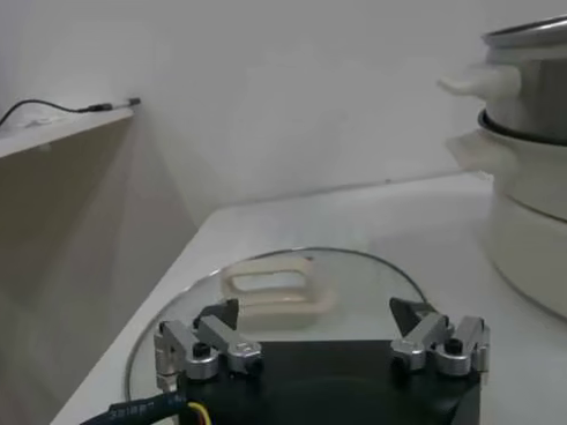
From where this photo was taken, how far away is pixel x=169, y=59 in centimetres?
63.3 centimeters.
Report the depth value at the white handle @ x=275, y=286. Answer in centimetres.
34.7 centimeters.
So how far away from us is pixel x=507, y=345 in this picture in centimetres?
28.4 centimeters.
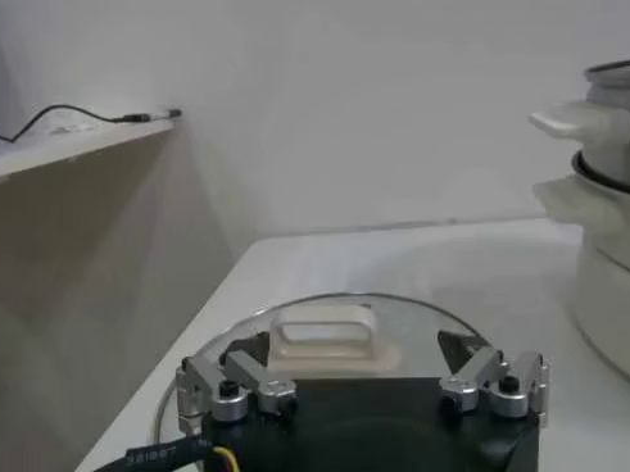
From where this photo was taken, how far away is pixel x=249, y=202 in centimetres?
69.2 centimeters.
Report the depth value at pixel x=413, y=45. Answer in centimetres.
57.4 centimeters.
So how far away from us is pixel x=4, y=130 in this picture in centimetres?
71.9 centimeters.
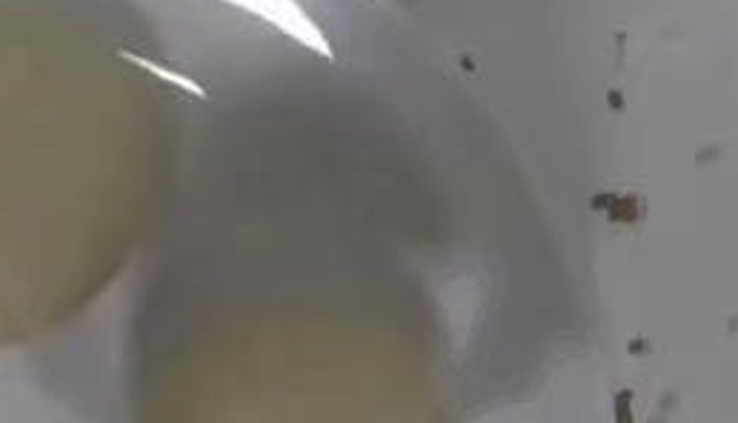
From where this photo was taken, how far away is pixel x=593, y=155 in centimetres?
26.3 centimeters.
Report the depth value at pixel x=404, y=95. Answer in centimetres.
23.7 centimeters.
So how far away from us is pixel x=50, y=127 in this picture in centimetres?
20.5 centimeters.
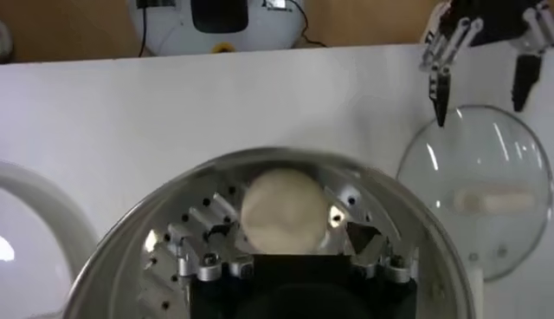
From where this photo was taken, how far away is the baozi @ x=283, y=211 in centimetres?
23.5 centimeters.
Report the depth value at pixel x=354, y=64. Answer in centimetres.
42.8 centimeters.
So how far away from us is pixel x=272, y=155 in this picture in centimetres?
19.5 centimeters.
